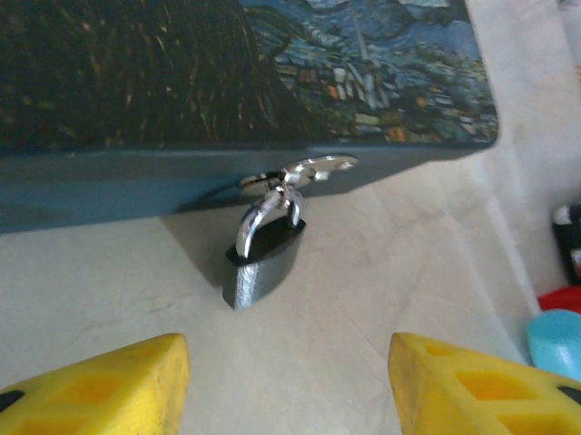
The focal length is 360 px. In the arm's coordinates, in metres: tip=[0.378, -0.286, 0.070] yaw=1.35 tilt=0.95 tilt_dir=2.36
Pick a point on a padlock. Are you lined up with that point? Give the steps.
Padlock: pixel (263, 263)
Spot straight below the gripper: (209, 347)
Offset right in the picture: about 0.003 m
Offset up in the picture: about 0.026 m
Picture right, in the arm's axes = (cos(yaw), sin(yaw)) = (cos(1.35), sin(1.35)) = (0.219, 0.976)
Picture up, in the arm's axes = (-sin(yaw), cos(yaw)) = (-0.976, 0.219)
Move = offset right * picture right + offset up * picture up = 0.003 * (0.219, 0.976) + 0.026 * (-0.976, 0.219) = (-0.025, 0.009) m
Goal = tip + move = (0.378, -0.286) + (-0.025, 0.009) = (0.353, -0.277) m
Length of the move = sqrt((-0.025)^2 + 0.009^2) = 0.027 m
Lined up (within 0.02 m)? 0.027 >= 0.02, so no
